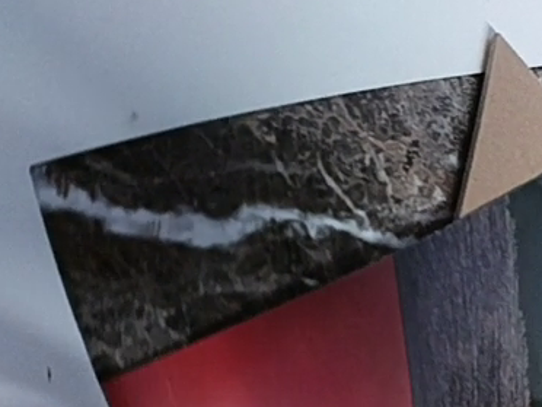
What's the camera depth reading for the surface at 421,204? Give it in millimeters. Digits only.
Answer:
156
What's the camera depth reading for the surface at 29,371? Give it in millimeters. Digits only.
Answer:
92
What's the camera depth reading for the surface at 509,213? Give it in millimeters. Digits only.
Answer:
185
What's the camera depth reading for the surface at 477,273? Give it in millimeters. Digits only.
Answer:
174
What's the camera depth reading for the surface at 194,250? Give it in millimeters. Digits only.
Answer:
113
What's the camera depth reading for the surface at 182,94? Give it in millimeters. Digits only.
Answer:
109
